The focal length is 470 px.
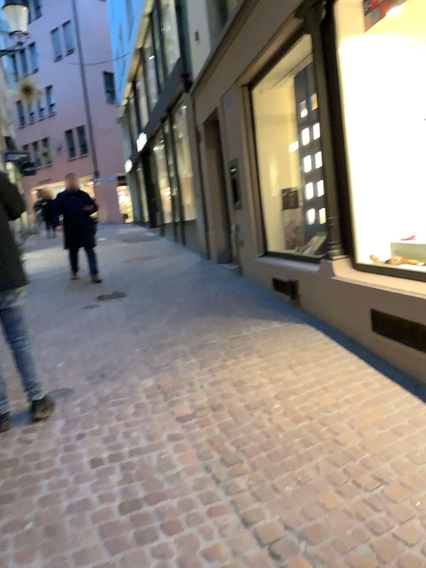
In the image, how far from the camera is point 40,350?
419 centimetres

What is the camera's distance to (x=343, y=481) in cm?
204

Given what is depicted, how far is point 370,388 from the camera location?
9.31 feet

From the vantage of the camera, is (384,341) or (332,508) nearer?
(332,508)

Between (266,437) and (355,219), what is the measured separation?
2.03 metres

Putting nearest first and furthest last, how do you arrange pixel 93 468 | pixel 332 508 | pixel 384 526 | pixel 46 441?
pixel 384 526 → pixel 332 508 → pixel 93 468 → pixel 46 441

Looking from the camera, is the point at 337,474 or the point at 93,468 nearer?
the point at 337,474

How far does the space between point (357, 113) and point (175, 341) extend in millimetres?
2370

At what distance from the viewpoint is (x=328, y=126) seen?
3.70m

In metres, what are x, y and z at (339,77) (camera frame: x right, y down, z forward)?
(0.97, -1.52, 3.59)

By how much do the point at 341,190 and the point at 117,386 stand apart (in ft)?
7.36

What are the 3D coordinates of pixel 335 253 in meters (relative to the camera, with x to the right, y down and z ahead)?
(1.03, -0.21, 3.94)

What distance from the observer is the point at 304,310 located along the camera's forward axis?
14.8 feet

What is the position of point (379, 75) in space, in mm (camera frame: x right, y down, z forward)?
(1285, -1553, 3627)

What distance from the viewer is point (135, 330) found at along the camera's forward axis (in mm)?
4527

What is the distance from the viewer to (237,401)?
289 cm

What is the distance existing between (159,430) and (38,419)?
0.79m

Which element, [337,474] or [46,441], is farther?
[46,441]

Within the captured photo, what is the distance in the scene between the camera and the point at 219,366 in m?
3.46

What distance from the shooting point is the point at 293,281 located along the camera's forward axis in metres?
4.77

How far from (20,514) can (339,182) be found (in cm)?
305

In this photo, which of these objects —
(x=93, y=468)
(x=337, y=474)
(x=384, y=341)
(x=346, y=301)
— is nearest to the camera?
(x=337, y=474)

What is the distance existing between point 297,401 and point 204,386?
2.17ft
